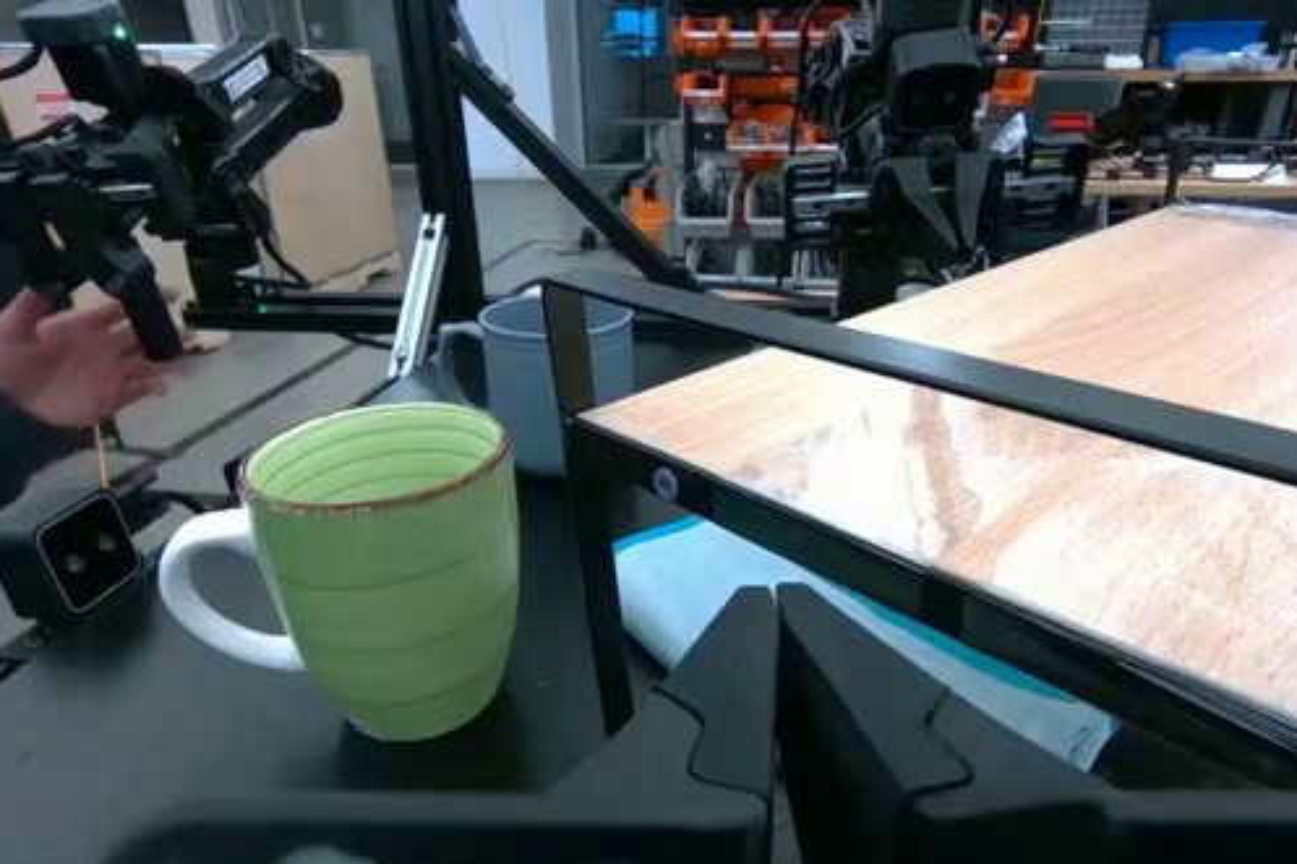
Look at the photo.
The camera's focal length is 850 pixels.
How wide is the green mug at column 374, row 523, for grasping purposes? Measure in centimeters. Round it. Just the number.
12

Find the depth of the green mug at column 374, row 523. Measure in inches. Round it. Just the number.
10

